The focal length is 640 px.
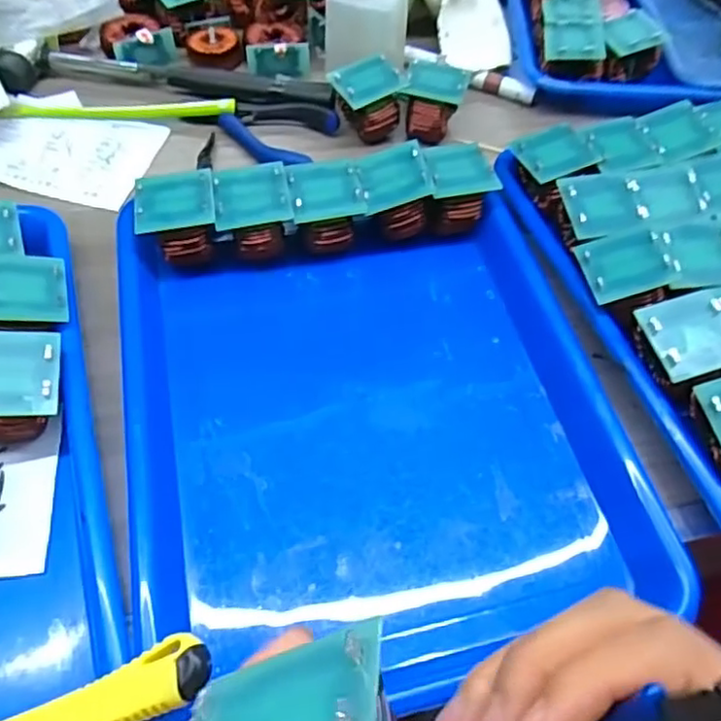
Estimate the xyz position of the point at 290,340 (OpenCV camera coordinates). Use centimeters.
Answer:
(-4.3, -1.2, 39.6)

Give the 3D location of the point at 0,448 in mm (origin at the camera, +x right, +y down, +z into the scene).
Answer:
(-194, 47, 347)

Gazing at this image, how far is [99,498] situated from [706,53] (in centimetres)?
62.5

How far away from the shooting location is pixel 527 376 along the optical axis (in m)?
0.383

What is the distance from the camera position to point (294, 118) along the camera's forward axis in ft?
1.669

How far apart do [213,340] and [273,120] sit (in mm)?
221

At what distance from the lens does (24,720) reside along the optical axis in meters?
0.252

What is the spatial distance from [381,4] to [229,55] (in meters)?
0.145

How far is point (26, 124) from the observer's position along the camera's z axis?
0.502 metres

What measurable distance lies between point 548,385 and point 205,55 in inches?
15.98

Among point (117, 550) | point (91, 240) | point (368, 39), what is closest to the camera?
point (117, 550)

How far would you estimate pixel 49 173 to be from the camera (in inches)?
18.61

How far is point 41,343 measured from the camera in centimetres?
32.7

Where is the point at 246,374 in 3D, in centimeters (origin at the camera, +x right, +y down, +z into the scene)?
(-6.7, 0.8, 37.8)

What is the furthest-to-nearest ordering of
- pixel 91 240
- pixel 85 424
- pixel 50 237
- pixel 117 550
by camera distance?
1. pixel 91 240
2. pixel 50 237
3. pixel 85 424
4. pixel 117 550

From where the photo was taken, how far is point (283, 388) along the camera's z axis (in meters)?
0.376

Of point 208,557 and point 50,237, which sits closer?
point 208,557

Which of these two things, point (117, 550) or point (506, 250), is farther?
point (506, 250)

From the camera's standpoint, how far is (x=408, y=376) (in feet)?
1.251

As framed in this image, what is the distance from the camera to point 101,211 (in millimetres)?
455

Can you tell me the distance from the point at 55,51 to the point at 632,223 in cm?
46.9

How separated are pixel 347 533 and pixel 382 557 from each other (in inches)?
0.83
